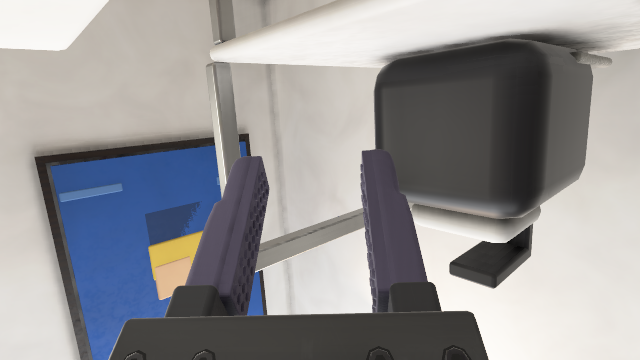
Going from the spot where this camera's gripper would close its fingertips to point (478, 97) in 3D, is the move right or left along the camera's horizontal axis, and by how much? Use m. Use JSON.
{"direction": "right", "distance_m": 0.275}

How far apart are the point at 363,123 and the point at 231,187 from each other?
74.48 inches

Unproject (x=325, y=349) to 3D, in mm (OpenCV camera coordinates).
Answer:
(1, 30, 63)

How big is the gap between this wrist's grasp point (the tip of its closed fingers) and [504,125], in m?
0.562

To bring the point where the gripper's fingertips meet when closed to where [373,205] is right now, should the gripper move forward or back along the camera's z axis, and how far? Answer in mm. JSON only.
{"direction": "back", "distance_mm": 27}

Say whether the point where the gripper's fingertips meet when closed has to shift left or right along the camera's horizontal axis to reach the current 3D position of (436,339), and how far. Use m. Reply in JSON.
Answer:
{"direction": "right", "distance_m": 0.023}

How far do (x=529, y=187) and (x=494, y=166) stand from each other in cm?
6.7

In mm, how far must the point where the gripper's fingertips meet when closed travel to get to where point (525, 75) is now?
572

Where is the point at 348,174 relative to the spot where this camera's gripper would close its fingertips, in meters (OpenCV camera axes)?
(0.173, -0.029, 1.988)

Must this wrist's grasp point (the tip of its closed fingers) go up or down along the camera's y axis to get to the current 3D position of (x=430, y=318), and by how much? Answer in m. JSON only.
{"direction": "down", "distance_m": 0.030}

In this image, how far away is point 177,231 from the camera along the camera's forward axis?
6.933 ft

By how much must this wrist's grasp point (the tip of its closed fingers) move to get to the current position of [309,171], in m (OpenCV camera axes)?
(-0.069, -0.054, 2.259)

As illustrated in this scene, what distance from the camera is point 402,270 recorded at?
8.5cm

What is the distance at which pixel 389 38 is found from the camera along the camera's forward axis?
1.784 ft

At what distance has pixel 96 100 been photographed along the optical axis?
1.834 metres

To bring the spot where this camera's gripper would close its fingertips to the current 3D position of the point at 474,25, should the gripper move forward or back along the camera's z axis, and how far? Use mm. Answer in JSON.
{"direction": "forward", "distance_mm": 355}

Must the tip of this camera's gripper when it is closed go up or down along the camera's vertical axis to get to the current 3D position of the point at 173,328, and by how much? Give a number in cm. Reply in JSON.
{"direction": "down", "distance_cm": 3.2}

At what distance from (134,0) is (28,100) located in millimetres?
739

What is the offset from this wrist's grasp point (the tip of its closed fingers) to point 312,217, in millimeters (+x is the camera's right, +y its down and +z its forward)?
(-50, 265, 2327)

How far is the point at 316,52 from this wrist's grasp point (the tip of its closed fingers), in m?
0.556
